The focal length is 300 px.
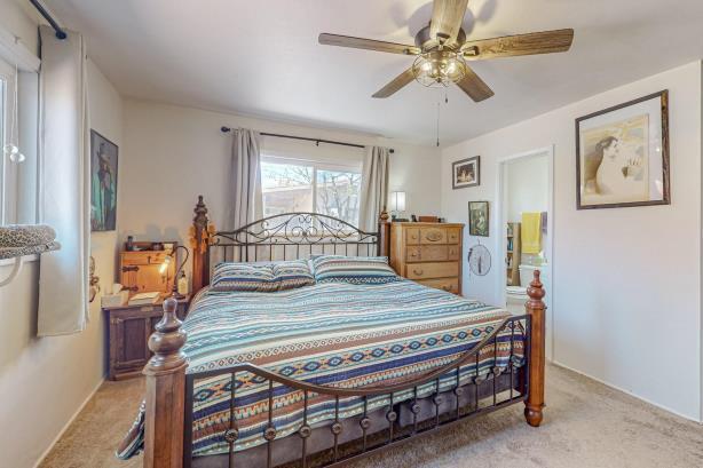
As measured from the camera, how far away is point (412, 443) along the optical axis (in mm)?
1880

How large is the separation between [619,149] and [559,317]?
1684mm

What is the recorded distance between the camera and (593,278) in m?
2.86

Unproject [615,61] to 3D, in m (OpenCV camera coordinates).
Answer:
(1.93, -1.26, 2.23)

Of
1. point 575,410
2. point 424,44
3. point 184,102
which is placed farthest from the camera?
point 184,102

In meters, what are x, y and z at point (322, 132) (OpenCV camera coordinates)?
(-0.37, -1.29, 3.86)

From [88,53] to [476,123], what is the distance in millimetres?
3649

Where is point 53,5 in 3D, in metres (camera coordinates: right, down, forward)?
(-1.70, -1.31, 1.74)

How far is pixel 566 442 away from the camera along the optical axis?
192 centimetres

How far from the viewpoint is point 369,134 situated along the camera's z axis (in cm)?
407

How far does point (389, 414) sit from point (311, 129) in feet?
10.6

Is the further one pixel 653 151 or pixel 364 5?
pixel 653 151

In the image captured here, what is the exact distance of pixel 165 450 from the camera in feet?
3.43

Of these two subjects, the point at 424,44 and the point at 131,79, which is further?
the point at 131,79

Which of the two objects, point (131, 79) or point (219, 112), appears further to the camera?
point (219, 112)

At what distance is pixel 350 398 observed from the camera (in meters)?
1.50

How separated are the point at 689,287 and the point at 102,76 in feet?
15.9

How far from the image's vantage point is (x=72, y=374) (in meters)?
2.08

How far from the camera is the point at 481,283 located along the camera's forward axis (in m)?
4.17

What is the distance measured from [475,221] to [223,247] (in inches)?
127

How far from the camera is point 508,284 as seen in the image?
5570 mm

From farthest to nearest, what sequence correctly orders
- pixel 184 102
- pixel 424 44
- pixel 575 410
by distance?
pixel 184 102
pixel 575 410
pixel 424 44

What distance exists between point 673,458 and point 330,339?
2178 mm
